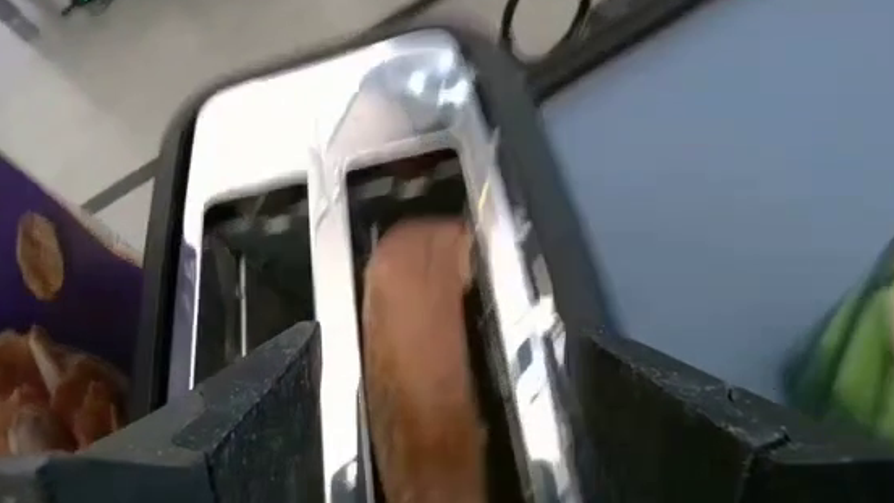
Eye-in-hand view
Q1. How far is the brown bagel at (422, 343) laterally from where the fingertips are, in cm? Leave out the unit. Count right as positive.
A1. -0.6

Q2. how far away is the brown bagel at (422, 343) from the camera in this shot
Measure in cm. Leave out the unit.
A2. 11.7

